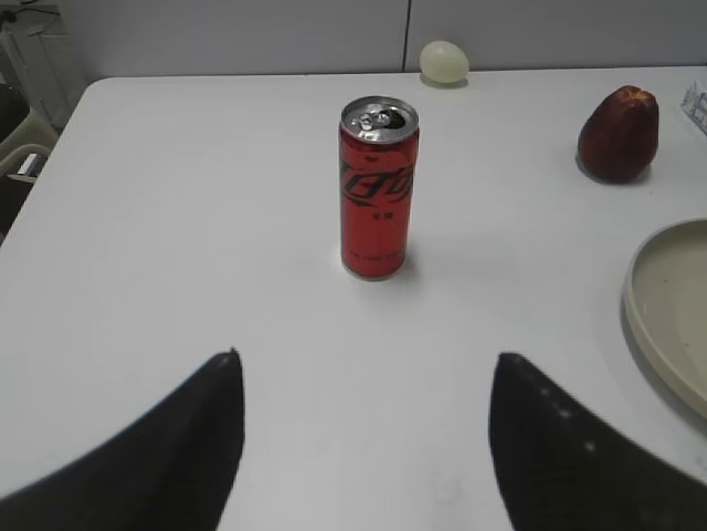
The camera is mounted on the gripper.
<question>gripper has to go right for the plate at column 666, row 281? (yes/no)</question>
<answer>yes</answer>
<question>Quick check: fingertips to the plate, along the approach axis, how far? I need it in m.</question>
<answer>0.286 m</answer>
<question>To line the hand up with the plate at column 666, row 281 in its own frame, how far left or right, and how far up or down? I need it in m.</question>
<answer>0.235 m to the right, 0.097 m down</answer>
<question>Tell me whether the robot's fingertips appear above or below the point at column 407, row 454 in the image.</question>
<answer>above</answer>
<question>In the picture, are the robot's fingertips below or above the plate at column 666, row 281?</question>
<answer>below</answer>
